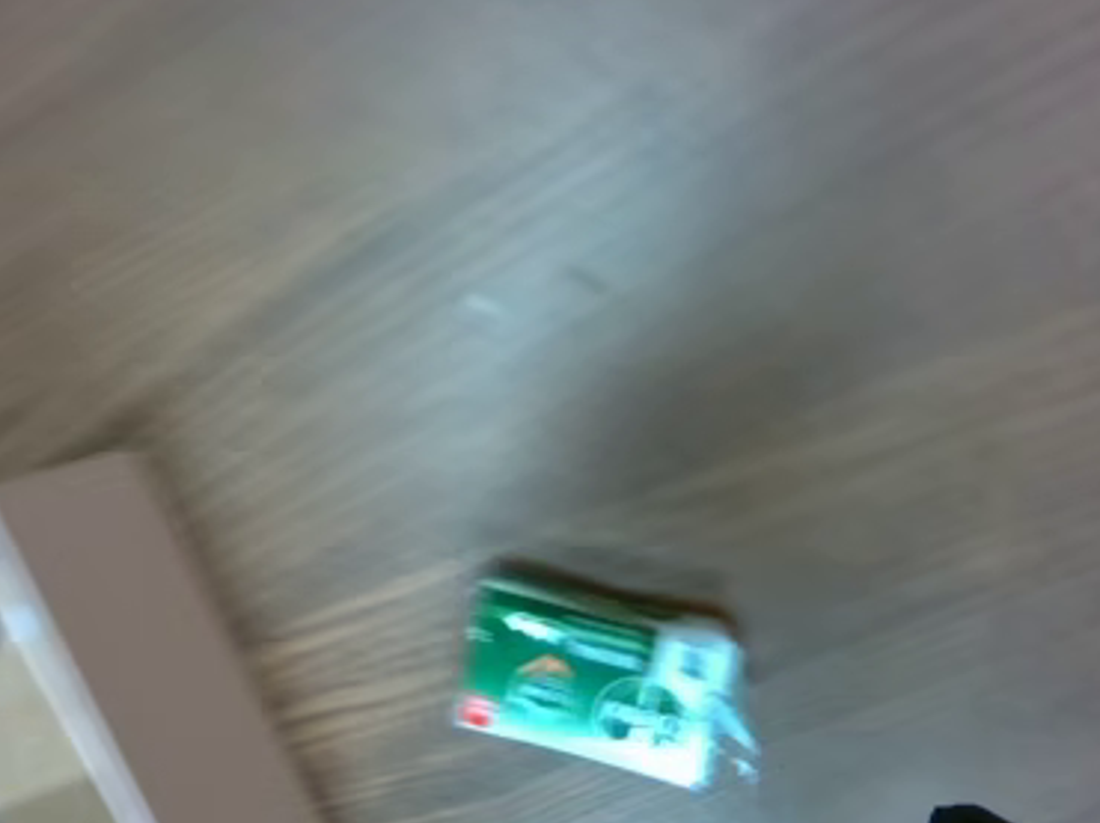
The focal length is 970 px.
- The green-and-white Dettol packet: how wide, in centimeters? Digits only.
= 5.4
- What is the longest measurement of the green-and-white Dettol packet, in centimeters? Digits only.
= 8.9
